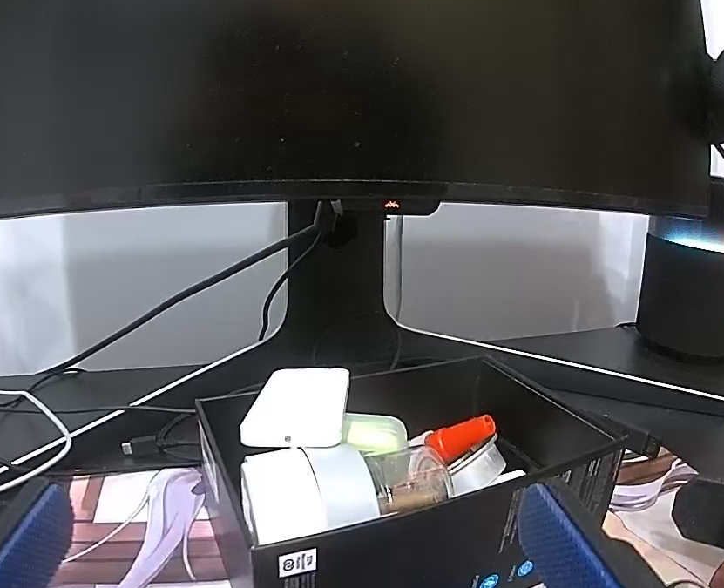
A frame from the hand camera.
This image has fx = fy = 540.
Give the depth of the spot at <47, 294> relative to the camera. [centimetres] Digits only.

57.3

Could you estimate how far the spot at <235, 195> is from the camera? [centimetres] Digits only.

29.3

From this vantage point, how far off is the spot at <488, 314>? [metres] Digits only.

0.736

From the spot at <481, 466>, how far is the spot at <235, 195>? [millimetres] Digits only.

197

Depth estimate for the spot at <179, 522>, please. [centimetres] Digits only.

26.0

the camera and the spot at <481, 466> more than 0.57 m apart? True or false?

False.

